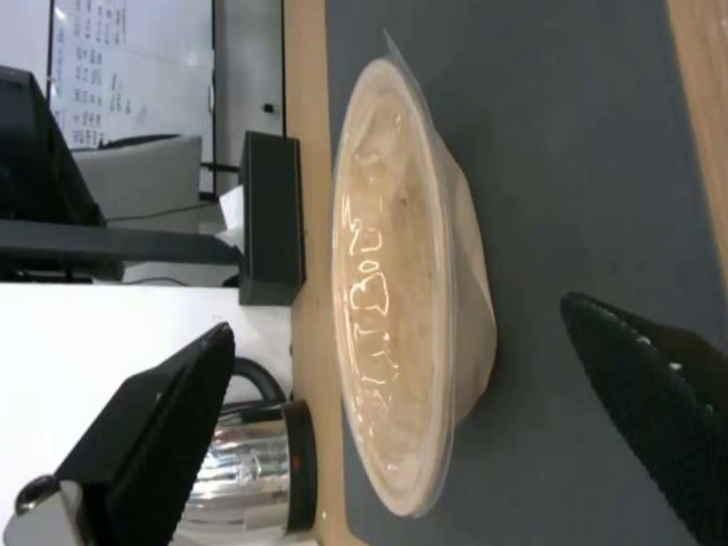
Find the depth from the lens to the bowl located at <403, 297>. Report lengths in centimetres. 27.9 centimetres.
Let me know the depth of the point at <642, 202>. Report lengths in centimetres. 16.6 centimetres.
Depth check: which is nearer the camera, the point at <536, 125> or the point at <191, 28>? The point at <536, 125>.
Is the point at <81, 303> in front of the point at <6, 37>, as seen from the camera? Yes.
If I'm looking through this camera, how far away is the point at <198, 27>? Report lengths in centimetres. 258.0 centimetres.
